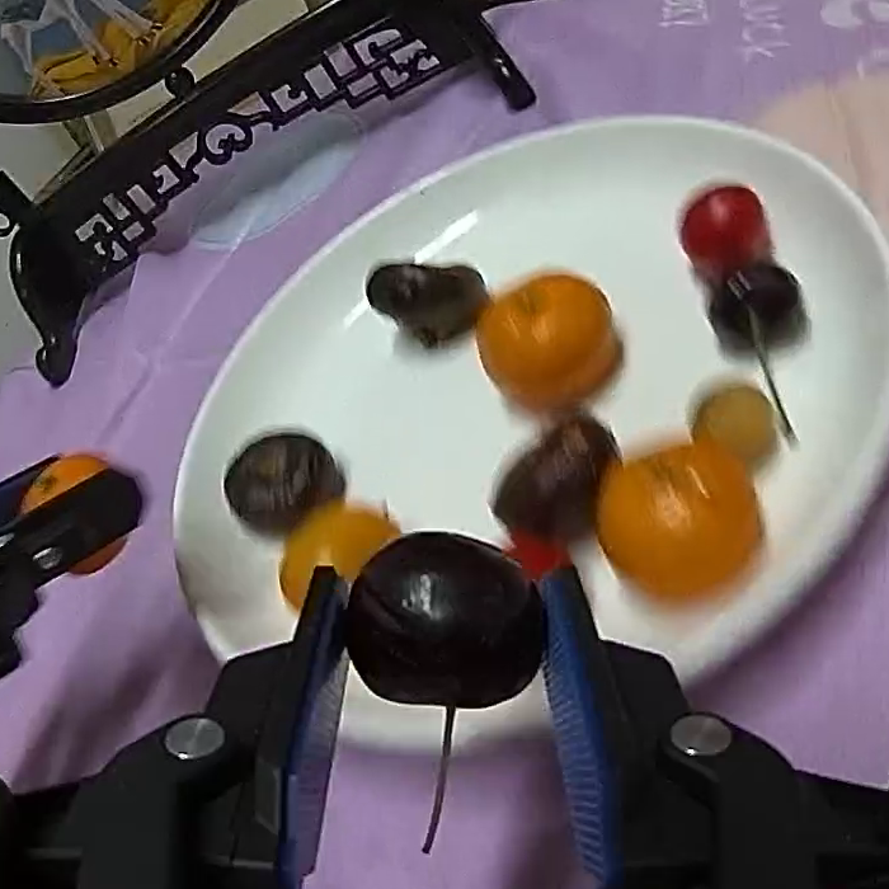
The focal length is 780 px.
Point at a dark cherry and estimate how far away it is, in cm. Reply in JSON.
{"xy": [446, 619], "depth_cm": 10.8}
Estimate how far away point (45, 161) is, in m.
1.357
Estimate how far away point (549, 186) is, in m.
0.324
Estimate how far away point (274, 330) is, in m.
0.331
